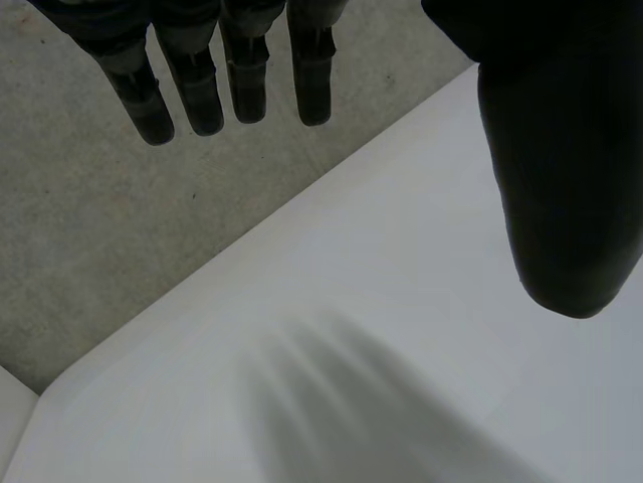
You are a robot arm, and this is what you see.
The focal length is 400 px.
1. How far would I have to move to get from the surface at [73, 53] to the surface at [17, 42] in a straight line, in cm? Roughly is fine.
~6 cm
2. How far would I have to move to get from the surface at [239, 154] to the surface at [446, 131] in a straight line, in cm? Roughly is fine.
~33 cm
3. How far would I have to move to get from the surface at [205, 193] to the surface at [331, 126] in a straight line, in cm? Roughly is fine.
~25 cm
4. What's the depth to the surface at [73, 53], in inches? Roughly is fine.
It's 21 in away.
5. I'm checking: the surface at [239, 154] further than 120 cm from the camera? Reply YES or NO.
NO.
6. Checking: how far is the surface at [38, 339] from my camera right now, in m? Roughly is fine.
The camera is 0.57 m from the surface at [38, 339].
